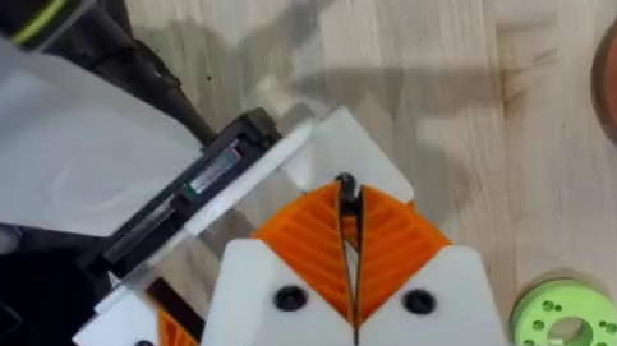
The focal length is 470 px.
How far does the spot at (534,26) lie from the point of view of this shot? Answer in centimeters.
roughly 35.7 cm

Estimate depth: the spot at (187,146). Answer in centimeters.
roughly 19.7 cm

Please identify which of the spot at (377,35) and the spot at (134,88) is nearest the camera.
the spot at (134,88)

distance from camera to the spot at (602,284)? Answer in centimeters.
roughly 38.7 cm

